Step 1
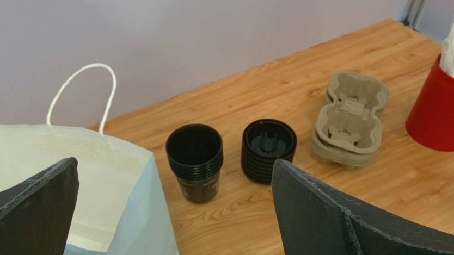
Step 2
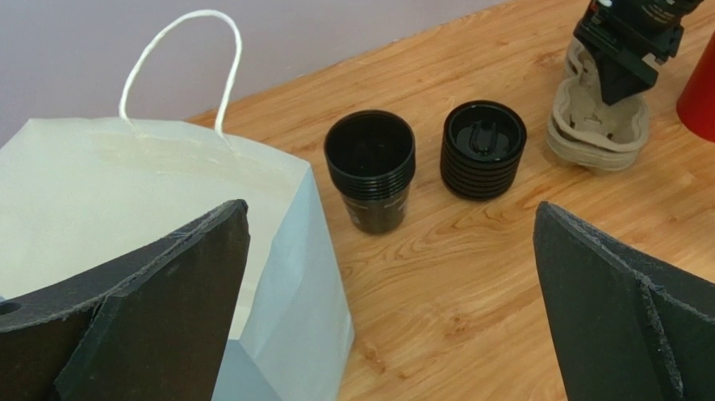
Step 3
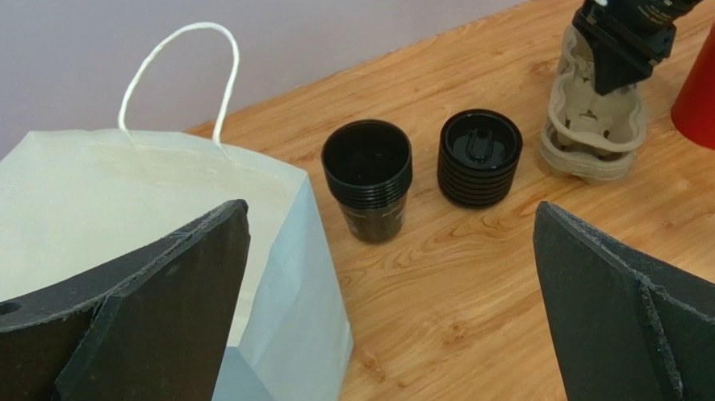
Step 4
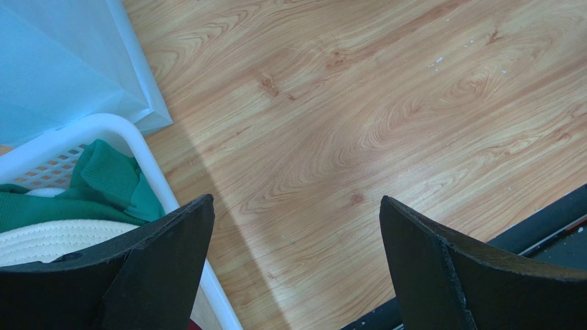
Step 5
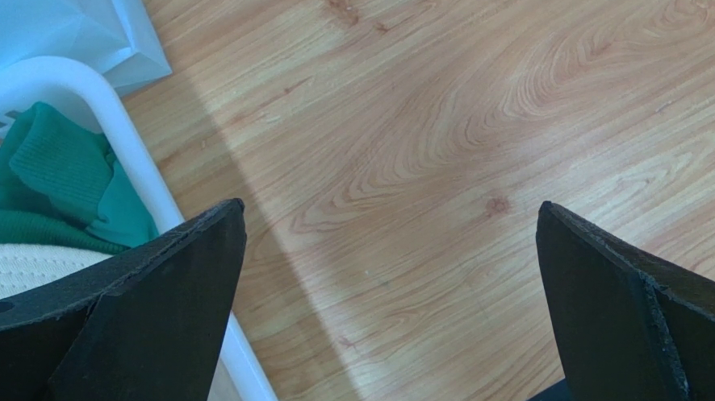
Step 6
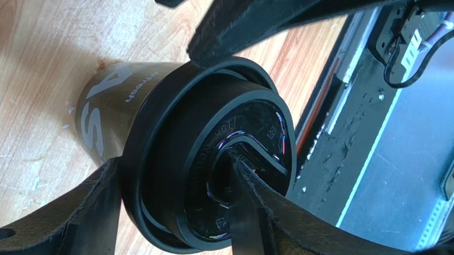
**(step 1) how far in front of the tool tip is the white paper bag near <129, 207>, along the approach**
72 millimetres

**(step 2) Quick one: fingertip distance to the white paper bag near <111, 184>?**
295 millimetres

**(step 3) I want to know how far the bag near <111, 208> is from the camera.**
341 millimetres

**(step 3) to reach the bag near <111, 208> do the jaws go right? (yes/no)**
no

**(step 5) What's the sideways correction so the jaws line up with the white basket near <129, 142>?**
left: 121 millimetres

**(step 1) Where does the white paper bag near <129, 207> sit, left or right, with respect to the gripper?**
left

